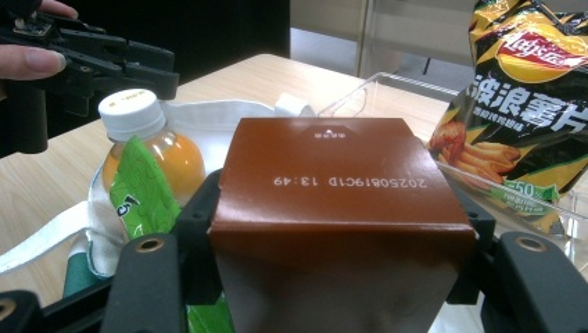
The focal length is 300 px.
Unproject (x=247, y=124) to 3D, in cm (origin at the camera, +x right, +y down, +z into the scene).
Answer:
(-1.5, -1.4, 9.8)

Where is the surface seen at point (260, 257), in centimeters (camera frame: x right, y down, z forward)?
(-0.8, 2.0, 6.9)

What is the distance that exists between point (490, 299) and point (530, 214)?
0.208 metres

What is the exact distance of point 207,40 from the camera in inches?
54.78

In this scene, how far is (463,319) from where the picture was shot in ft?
0.748

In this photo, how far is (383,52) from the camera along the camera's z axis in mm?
1869

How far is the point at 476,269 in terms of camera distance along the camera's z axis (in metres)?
0.076

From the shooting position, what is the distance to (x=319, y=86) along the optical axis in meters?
0.548

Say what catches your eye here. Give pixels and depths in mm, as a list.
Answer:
- brown box (340, 201): 70 mm

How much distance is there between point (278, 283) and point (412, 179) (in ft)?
0.140

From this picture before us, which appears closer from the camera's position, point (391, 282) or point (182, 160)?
point (391, 282)

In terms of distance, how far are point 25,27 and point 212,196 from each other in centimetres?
23.4

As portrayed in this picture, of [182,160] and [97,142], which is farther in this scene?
[97,142]

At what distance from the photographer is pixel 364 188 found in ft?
0.242

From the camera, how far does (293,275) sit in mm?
72

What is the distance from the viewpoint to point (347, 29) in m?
1.681

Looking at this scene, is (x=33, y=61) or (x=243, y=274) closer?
(x=243, y=274)

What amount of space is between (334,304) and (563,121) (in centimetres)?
26.4
